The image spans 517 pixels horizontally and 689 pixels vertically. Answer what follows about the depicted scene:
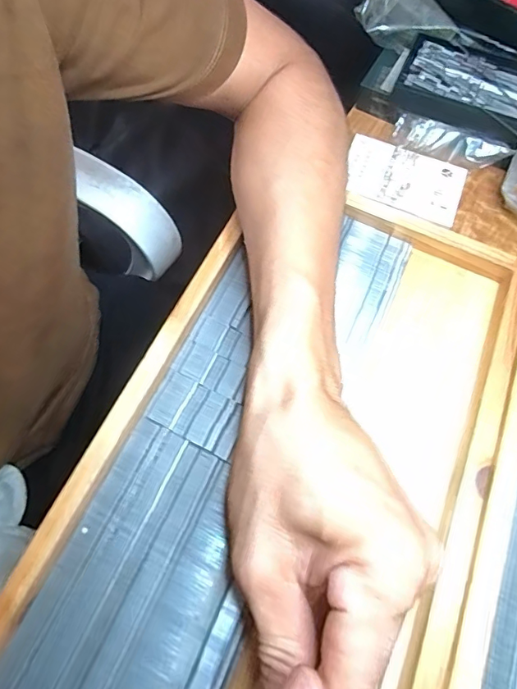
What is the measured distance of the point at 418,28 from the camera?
341mm

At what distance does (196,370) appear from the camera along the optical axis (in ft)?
1.003

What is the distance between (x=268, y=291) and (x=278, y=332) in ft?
0.087

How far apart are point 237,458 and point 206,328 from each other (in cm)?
11.0

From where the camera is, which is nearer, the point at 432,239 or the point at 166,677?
the point at 166,677

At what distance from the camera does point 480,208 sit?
362 mm

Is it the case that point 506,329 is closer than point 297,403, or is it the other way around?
point 297,403

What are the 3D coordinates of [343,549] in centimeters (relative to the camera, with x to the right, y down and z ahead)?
(3.0, 6.7, 19.1)

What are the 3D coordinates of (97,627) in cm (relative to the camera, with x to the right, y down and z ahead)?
(-8.0, 13.1, 27.1)

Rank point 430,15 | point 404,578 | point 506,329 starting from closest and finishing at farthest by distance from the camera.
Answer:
point 404,578 < point 506,329 < point 430,15

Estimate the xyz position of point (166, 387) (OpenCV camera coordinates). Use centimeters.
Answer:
(-5.7, 2.1, 30.3)

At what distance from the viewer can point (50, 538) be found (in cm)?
26.3

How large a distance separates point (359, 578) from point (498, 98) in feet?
1.101

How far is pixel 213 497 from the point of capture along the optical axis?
291 mm

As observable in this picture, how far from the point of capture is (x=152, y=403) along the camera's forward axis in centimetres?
30.0

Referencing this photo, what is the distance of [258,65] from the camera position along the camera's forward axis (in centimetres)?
27.1

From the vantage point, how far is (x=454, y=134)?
0.350 meters

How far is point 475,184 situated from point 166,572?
342mm

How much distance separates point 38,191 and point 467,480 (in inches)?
10.85

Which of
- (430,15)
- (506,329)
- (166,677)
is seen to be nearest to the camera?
(166,677)

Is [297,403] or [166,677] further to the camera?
[166,677]

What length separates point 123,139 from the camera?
2.664 ft

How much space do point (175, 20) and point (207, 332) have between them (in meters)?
0.187
